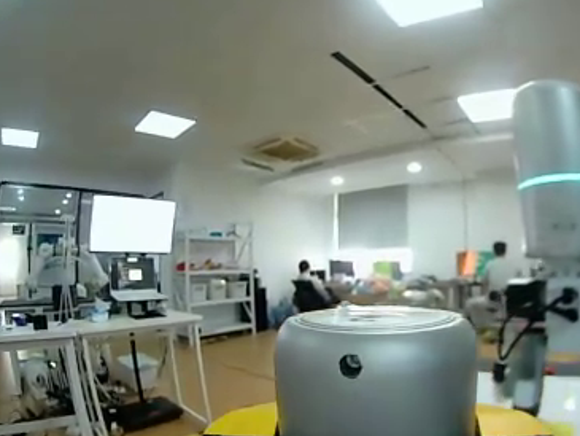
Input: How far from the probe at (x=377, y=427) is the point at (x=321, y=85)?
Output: 3157 mm
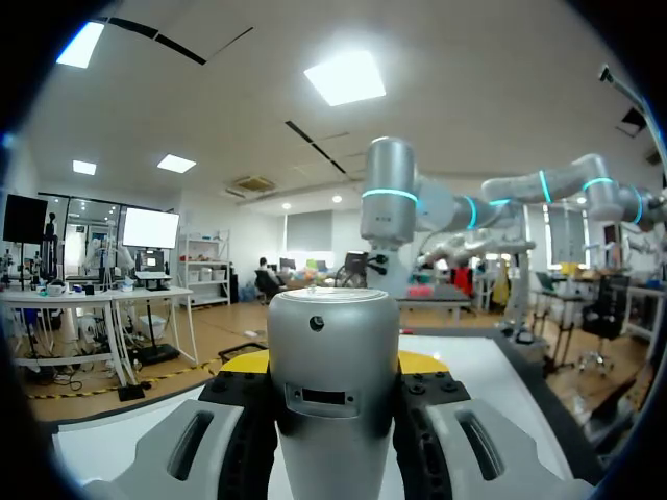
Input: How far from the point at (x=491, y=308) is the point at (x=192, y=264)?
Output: 6464 mm
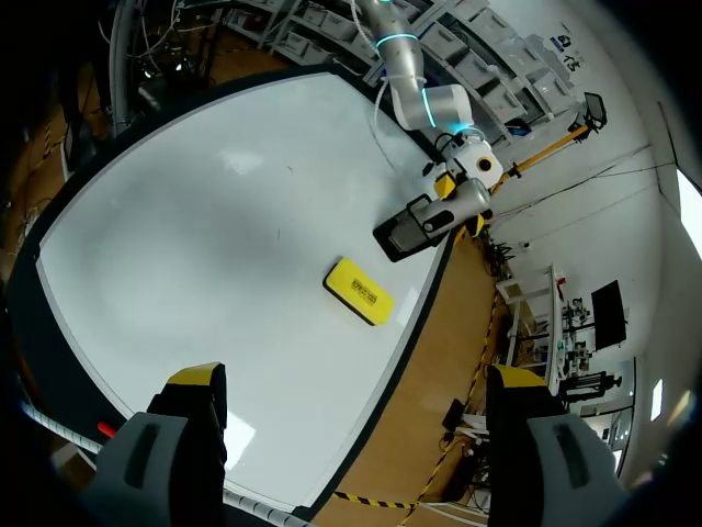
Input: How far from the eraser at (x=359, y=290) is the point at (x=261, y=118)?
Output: 378 mm
